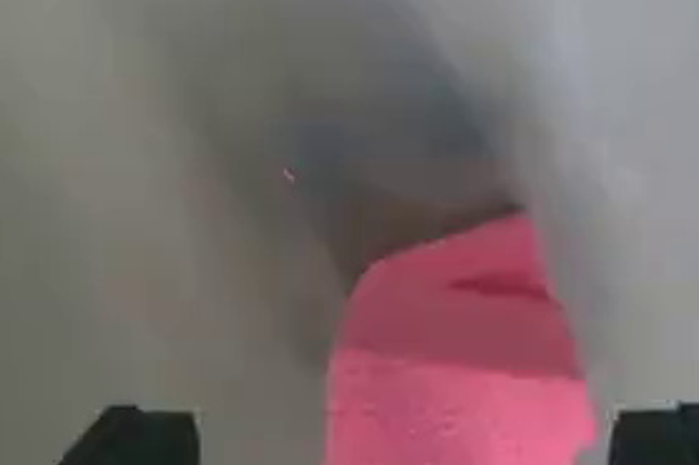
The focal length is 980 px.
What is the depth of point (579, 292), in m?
0.348
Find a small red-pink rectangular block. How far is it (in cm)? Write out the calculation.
Pixel: (453, 431)
Edges: (328, 389), (595, 425)
Apparent span = √((595 - 328)² + (425 - 389)²) = 269 px
True span ≈ 6.3 cm
Depth = focal length · true span / apparent span = 980 · 6.3 / 269 = 23.0 cm
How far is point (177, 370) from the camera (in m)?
0.353
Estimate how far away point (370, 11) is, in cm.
33.6
